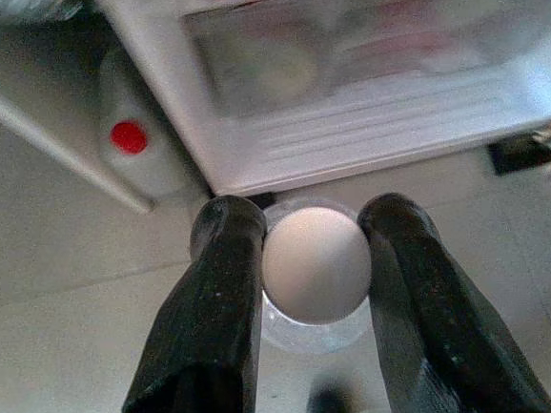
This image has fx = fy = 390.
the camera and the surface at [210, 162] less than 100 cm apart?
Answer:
Yes.
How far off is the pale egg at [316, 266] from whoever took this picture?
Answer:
8.9 cm.
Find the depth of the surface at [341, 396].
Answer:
63.0 cm.
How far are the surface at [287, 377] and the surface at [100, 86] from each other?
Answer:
52.4 cm.
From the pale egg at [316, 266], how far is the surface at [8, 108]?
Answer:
36.9 cm.
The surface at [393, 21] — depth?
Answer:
51.5 cm.
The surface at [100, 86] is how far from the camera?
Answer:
52.2 cm.
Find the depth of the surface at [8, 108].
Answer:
34.6 cm.
